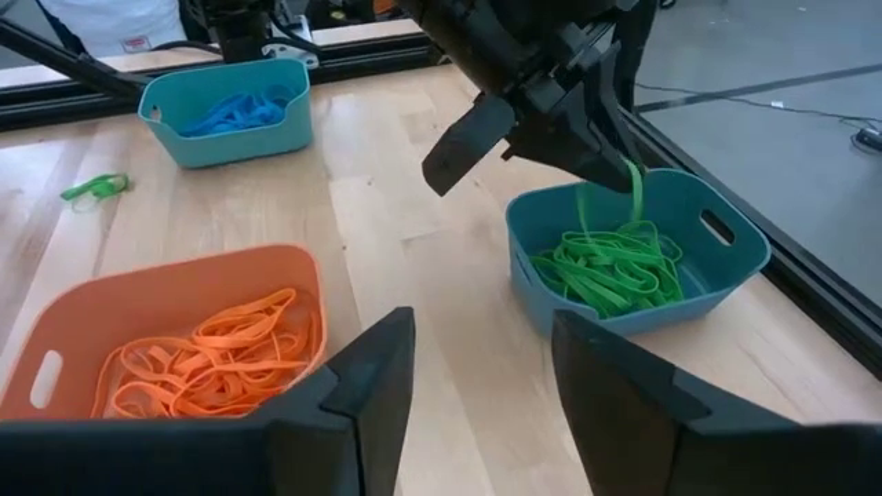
- Measure the sideways offset of the orange basket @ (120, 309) from the jaws. Answer in m.
- left by 0.210 m
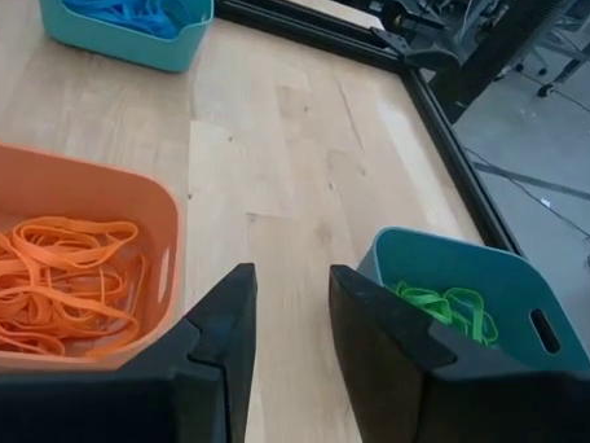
- Measure the sideways offset of the teal basket @ (83, 33) from the jaws. Answer in m.
- left by 0.160 m
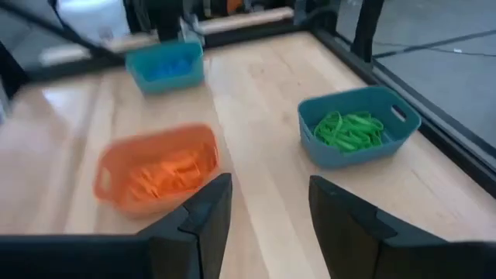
- Measure the sideways offset of the teal basket @ (374, 99) from the jaws. Answer in m.
- right by 0.186 m
